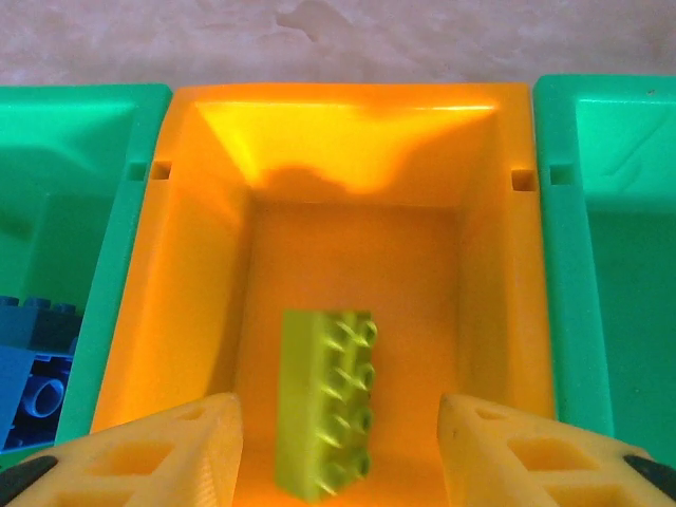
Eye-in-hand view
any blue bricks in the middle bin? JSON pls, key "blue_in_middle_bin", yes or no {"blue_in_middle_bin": "no"}
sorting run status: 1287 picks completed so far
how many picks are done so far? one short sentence 1287 picks have been completed so far.
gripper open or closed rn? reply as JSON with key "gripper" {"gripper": "open"}
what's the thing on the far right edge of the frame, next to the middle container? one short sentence It's a green plastic bin.
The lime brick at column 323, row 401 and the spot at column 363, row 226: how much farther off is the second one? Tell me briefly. Approximately 65 mm.
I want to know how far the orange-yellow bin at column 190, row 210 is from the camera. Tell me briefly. Estimated at 142 mm.
